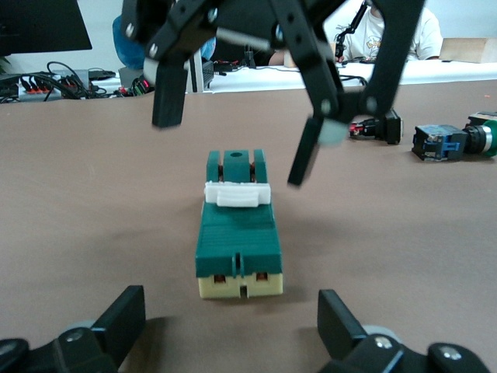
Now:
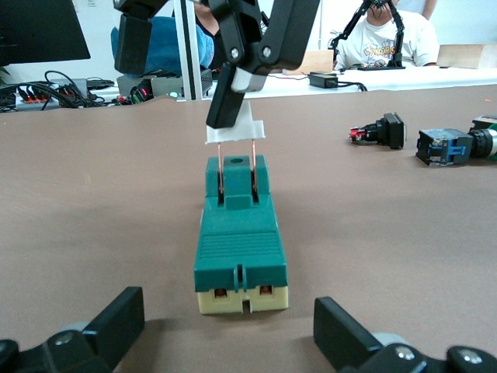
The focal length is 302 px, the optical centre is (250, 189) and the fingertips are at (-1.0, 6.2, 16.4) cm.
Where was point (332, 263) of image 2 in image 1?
[326, 253]
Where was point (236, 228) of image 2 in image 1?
[235, 219]
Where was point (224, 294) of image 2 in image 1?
[223, 280]
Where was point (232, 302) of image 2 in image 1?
[230, 288]
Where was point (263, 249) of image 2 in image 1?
[260, 238]
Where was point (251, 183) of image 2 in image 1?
[250, 176]
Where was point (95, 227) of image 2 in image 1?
[101, 217]
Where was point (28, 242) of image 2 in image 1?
[36, 232]
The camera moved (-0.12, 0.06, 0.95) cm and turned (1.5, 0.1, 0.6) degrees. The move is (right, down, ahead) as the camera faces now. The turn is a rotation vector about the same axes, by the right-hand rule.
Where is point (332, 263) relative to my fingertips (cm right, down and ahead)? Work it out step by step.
In image 1: (326, 253)
Lens distortion: small
Corrected for the turn = (326, 253) rotated by (-1.5, -0.1, -0.6) degrees = (327, 260)
Shift in x = 327 − 332 = -5 px, too small to triangulate
Depth ≈ 17.8 cm
Right of the camera = (x − centre x) × depth ÷ focal length = (332 − 250) × 17.8 ÷ 302 = 4.8 cm
Down from the camera = (y − centre y) × depth ÷ focal length = (263 − 189) × 17.8 ÷ 302 = 4.4 cm
Offset = (right, down, depth) − fingertips = (4.8, 4.4, 17.8) − (-1.0, 6.2, 16.4) = (5.8, -1.8, 1.4) cm
If I closed now, would that point be between the fingertips? no
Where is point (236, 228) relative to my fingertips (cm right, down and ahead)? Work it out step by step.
In image 1: (235, 219)
Lens distortion: small
Corrected for the turn = (235, 219) rotated by (-1.5, -0.1, -0.6) degrees = (235, 227)
Shift in x = 235 − 236 = -1 px, too small to triangulate
Depth ≈ 16.2 cm
Right of the camera = (x − centre x) × depth ÷ focal length = (236 − 250) × 16.2 ÷ 302 = -0.8 cm
Down from the camera = (y − centre y) × depth ÷ focal length = (228 − 189) × 16.2 ÷ 302 = 2.1 cm
Offset = (right, down, depth) − fingertips = (-0.8, 2.1, 16.2) − (-1.0, 6.2, 16.4) = (0.2, -4.1, -0.2) cm
If I closed now, would that point be between the fingertips? no
